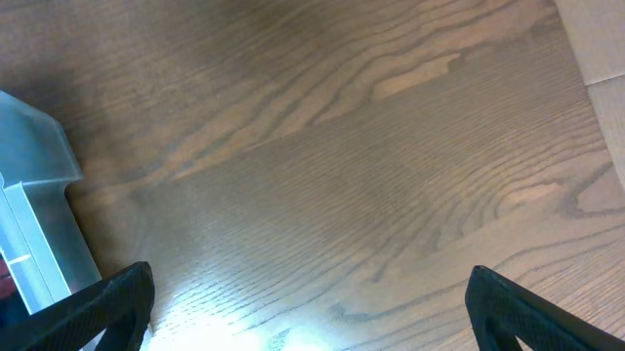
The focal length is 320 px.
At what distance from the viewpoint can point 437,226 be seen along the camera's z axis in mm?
355

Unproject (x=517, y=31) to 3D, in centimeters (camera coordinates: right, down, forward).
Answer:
(25.2, -17.3, 38.1)

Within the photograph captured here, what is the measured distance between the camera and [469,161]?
1.195ft

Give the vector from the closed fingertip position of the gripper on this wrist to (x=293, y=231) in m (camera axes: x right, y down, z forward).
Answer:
(-0.016, 0.024, 0.228)

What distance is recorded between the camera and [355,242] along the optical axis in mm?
335

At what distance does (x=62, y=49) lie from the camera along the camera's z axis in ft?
0.93

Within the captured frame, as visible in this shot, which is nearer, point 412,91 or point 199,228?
point 199,228

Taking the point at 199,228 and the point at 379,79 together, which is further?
the point at 379,79

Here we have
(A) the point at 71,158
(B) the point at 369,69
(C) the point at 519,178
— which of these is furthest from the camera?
(C) the point at 519,178

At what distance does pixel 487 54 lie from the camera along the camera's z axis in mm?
372

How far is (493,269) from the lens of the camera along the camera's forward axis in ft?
1.21

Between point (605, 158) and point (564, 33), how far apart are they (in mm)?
168

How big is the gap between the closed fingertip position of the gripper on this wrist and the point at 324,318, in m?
0.26

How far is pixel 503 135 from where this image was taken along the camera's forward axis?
0.37 m

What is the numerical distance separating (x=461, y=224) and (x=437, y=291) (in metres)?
0.08

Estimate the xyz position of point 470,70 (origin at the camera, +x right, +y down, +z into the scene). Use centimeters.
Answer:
(18.7, -12.1, 36.7)

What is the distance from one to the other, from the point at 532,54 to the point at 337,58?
250mm

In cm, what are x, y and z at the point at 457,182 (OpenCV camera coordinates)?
(16.9, 1.0, 36.1)

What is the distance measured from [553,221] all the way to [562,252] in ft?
0.13

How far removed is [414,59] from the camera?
353 mm

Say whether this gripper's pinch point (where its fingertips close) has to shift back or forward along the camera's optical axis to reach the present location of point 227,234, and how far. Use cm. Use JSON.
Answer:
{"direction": "forward", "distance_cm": 21.5}

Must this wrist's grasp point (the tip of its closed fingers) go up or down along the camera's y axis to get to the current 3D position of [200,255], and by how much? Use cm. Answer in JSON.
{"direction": "down", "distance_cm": 4.4}

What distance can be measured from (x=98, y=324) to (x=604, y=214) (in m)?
0.54

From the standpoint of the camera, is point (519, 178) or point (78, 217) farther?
point (519, 178)

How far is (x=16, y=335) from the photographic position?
0.184ft

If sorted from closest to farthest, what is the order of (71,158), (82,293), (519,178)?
(82,293) < (71,158) < (519,178)

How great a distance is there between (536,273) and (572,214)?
0.09m
